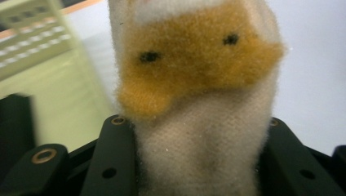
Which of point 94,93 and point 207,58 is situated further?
point 94,93

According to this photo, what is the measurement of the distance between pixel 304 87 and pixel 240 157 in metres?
0.248

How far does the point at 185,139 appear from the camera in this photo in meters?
0.060

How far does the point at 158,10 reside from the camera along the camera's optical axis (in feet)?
0.163

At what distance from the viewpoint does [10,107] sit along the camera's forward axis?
212 mm

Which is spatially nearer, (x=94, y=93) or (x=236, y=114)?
(x=236, y=114)

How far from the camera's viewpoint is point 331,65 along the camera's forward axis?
25.7 centimetres

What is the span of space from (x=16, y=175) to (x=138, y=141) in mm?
36

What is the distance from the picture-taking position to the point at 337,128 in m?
0.228

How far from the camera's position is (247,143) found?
61mm

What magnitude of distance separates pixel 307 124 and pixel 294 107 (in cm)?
2.7

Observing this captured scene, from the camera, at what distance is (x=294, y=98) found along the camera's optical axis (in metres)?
0.241

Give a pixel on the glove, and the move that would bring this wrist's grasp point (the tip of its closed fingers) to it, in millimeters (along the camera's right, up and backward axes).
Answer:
[196, 81], offset (-3, 12, 56)

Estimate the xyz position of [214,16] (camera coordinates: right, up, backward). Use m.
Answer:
(0.012, 0.022, -0.049)

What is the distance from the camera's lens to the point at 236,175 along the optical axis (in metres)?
0.063

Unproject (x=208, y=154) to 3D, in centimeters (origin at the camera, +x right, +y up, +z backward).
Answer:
(1.2, -2.0, -6.1)

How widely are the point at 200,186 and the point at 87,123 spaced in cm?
20.1

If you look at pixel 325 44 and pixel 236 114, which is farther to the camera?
pixel 325 44
